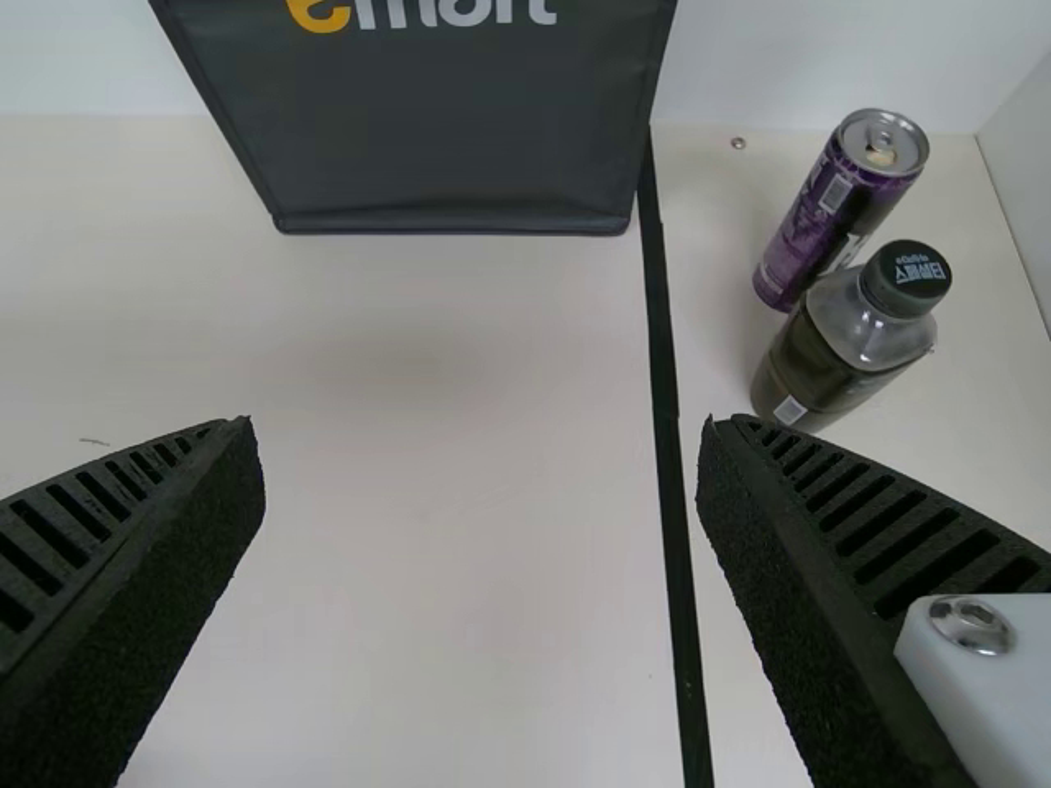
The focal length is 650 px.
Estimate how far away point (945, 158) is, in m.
0.583
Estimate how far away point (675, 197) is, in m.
0.555
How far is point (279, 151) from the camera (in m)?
0.452
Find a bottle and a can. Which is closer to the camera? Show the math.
Bottle: at (862, 324), depth ≈ 34.5 cm
Can: at (874, 156), depth ≈ 38.0 cm
Depths: 34.5 < 38.0
Answer: bottle
